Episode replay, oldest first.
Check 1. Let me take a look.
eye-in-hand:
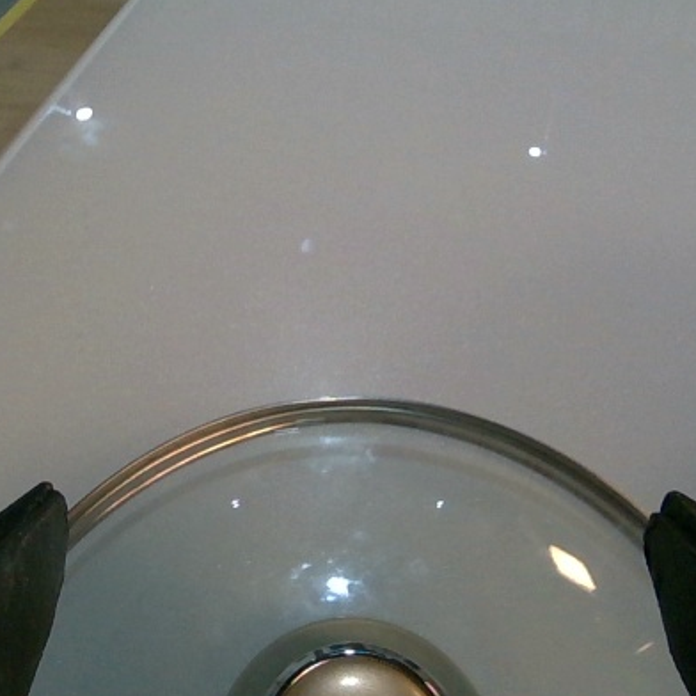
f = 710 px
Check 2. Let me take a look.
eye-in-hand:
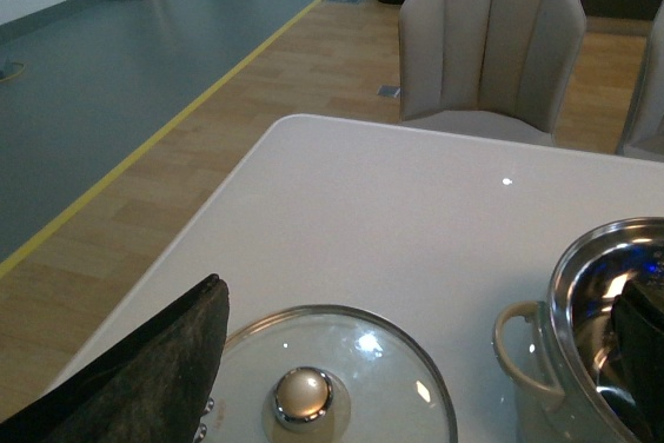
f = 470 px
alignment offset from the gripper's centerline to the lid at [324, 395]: left: 4.6 cm and down: 23.1 cm
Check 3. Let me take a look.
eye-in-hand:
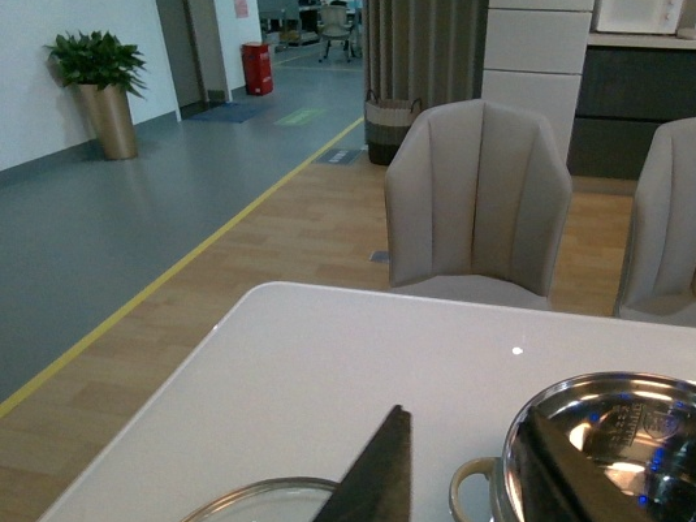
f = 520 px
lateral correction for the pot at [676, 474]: right: 20.7 cm
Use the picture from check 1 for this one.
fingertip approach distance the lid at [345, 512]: 10.7 cm
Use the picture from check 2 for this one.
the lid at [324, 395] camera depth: 34.6 cm
